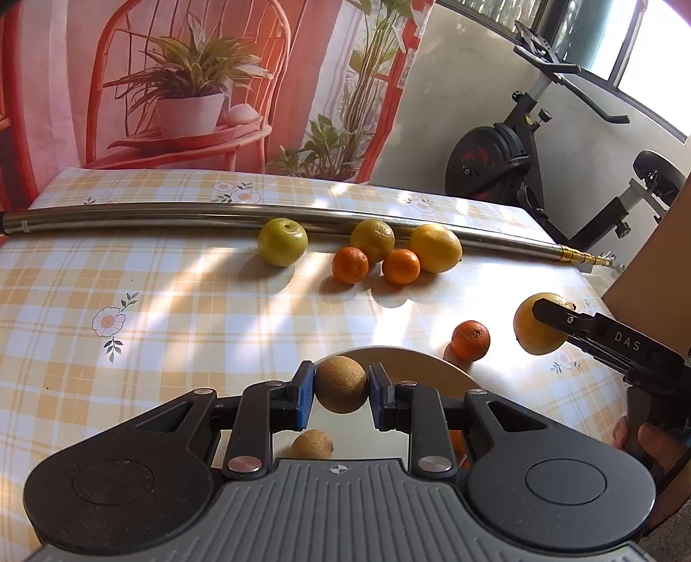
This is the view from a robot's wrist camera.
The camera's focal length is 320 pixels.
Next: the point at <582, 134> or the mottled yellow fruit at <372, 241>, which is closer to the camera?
mottled yellow fruit at <372, 241>
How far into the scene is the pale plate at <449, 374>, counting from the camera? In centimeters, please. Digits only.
23.9
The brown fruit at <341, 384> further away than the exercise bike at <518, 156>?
No.
